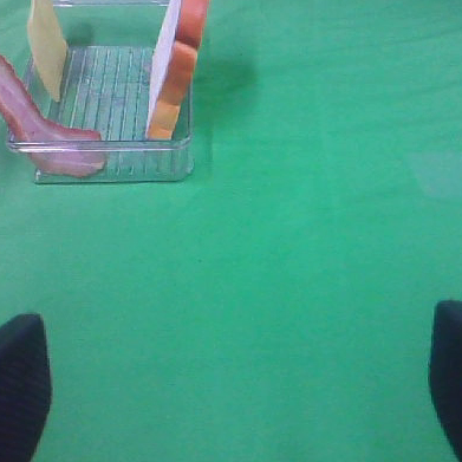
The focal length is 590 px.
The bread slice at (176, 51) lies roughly 12.9 inches from the fingertips.
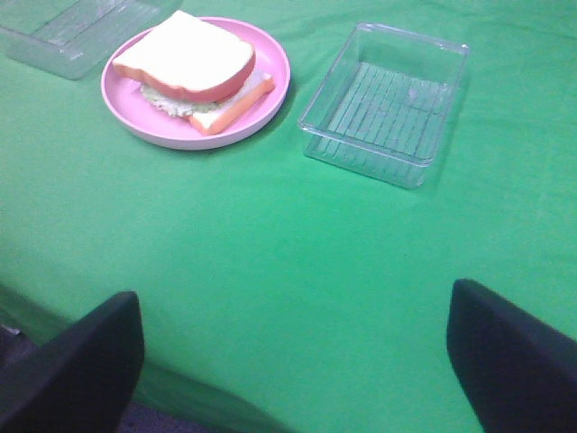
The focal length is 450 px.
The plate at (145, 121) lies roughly 16.1 inches from the fingertips.
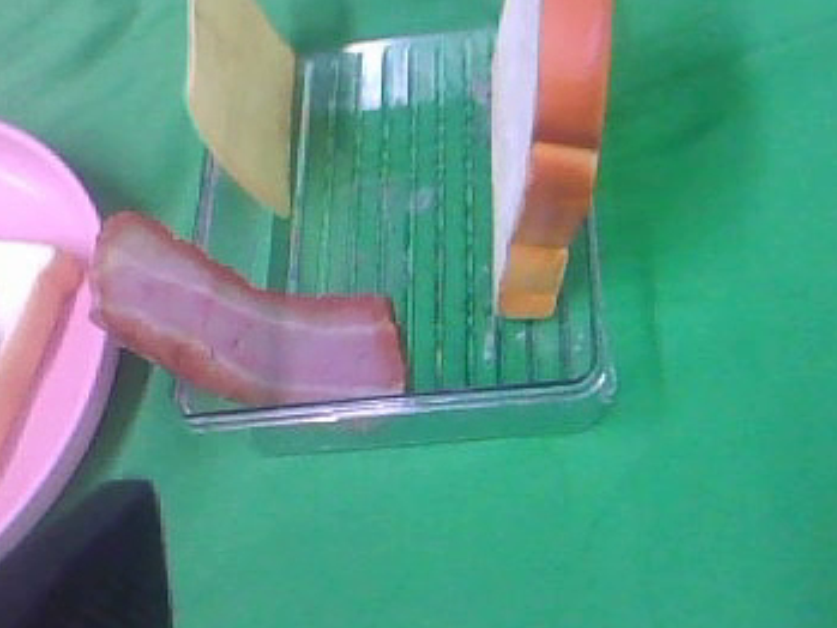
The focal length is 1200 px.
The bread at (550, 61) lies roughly 8.2 inches from the fingertips.
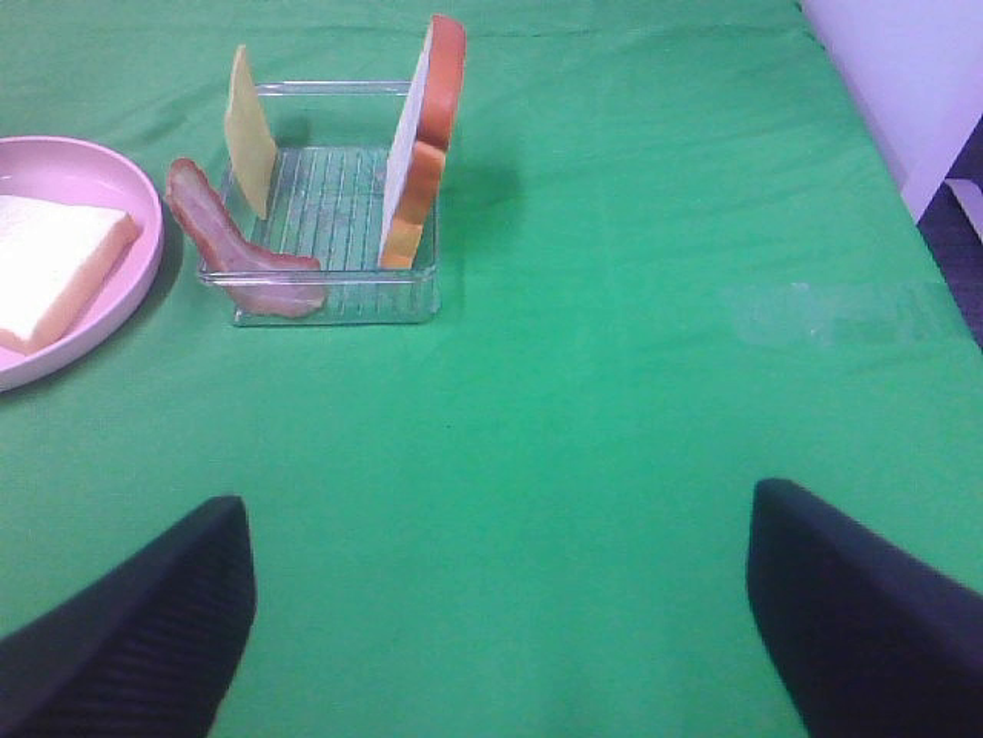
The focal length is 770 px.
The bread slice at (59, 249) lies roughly 16.9 inches from the fingertips.
